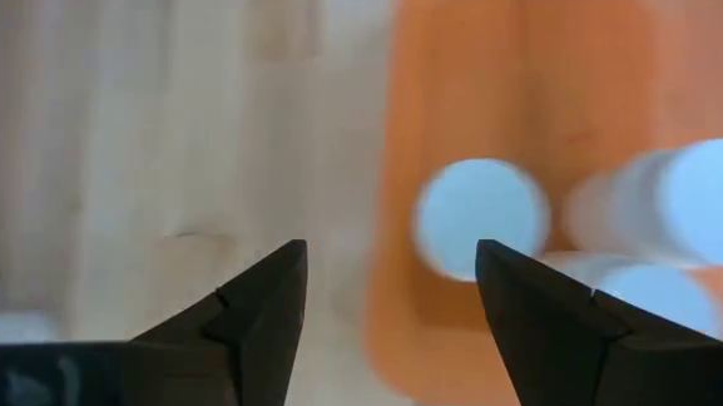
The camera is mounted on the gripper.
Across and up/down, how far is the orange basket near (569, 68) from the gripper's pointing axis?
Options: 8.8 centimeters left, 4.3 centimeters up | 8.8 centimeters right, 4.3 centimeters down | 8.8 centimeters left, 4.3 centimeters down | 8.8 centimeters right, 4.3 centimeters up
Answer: 8.8 centimeters right, 4.3 centimeters up
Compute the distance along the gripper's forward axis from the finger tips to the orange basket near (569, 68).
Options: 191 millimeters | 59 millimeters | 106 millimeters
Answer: 106 millimeters
